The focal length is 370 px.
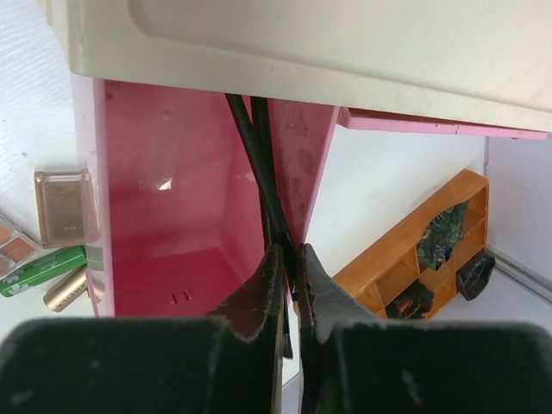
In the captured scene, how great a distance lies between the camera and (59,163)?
306 millimetres

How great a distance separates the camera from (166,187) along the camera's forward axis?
22.2 cm

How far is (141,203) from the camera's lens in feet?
0.71

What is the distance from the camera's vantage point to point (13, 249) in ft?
1.03

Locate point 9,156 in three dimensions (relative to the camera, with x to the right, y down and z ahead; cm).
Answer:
(-19.9, -3.8, 28.7)

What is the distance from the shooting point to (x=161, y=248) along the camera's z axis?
0.23 meters

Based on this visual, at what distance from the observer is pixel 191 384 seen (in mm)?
31

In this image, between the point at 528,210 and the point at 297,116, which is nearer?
the point at 297,116

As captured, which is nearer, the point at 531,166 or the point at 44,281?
the point at 44,281

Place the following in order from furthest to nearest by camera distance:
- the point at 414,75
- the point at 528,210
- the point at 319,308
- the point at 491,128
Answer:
the point at 528,210
the point at 491,128
the point at 414,75
the point at 319,308

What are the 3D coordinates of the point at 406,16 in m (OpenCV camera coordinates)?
(0.039, -0.057, 0.109)

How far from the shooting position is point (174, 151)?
0.21 m

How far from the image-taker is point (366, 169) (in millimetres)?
496

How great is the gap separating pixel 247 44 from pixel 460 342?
0.263 ft

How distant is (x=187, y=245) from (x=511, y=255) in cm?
72.1

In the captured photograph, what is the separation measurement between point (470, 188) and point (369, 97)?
0.55 m

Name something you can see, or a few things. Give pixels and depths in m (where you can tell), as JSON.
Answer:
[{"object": "thin black stick", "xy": [254, 164]}, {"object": "pale wooden chest", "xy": [344, 43], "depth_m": 0.103}]

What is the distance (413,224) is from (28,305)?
0.50m
